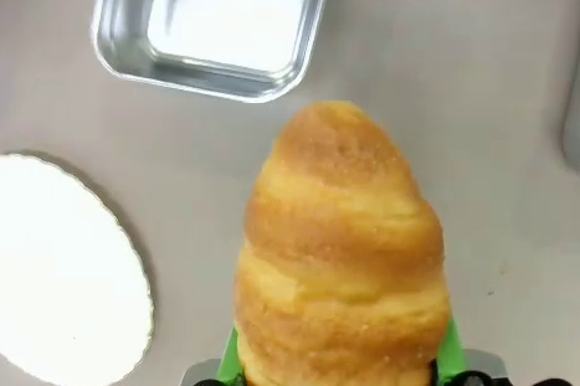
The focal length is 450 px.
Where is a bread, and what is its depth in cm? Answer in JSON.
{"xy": [343, 296], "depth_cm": 9.8}
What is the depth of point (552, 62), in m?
0.272
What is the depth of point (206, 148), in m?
0.294
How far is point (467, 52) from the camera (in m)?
0.272
